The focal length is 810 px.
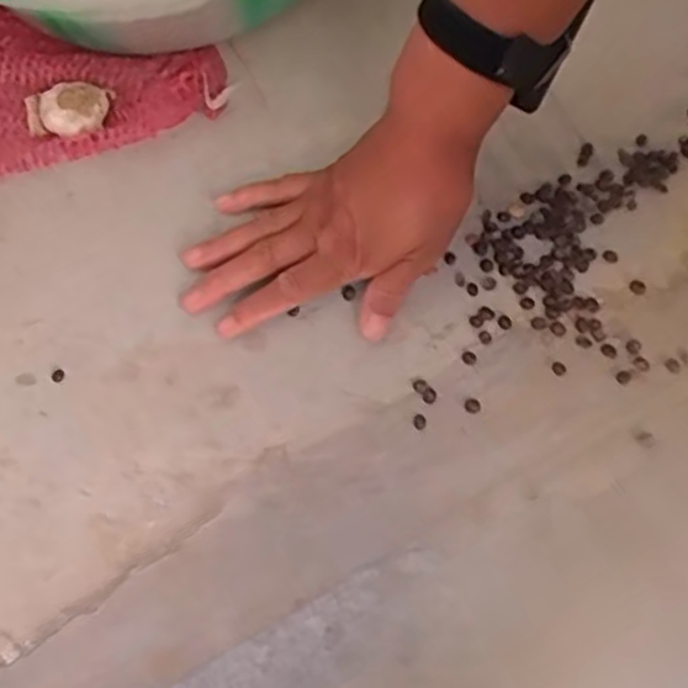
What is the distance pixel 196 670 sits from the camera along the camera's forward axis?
39.8cm

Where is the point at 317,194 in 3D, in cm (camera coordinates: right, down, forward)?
(-1.6, -8.8, 46.3)

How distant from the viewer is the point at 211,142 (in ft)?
1.644

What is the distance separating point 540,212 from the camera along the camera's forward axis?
0.476 metres

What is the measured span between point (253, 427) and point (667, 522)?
213 mm

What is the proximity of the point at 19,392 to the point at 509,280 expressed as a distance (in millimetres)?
284

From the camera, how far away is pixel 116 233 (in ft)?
1.589

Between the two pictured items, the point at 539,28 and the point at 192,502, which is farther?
the point at 192,502

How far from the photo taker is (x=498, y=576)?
41.0 cm

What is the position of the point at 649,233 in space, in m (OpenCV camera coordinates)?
(0.175, -0.065, 0.469)

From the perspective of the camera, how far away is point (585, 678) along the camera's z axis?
1.293 feet

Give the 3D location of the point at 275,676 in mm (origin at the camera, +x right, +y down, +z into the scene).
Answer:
(-33, 153, 397)

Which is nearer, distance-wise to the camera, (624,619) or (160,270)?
(624,619)

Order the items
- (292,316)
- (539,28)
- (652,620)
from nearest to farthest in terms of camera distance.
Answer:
(539,28), (652,620), (292,316)

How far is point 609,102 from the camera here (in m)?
0.502

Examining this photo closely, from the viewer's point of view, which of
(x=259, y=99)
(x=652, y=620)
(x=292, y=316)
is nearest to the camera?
(x=652, y=620)

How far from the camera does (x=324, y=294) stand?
17.93 inches

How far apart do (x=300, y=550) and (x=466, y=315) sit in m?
0.156

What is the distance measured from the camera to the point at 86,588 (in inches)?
16.28

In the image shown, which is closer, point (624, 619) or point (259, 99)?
point (624, 619)

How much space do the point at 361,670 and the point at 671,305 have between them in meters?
0.250

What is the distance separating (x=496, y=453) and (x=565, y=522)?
46 millimetres

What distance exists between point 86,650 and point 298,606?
103mm
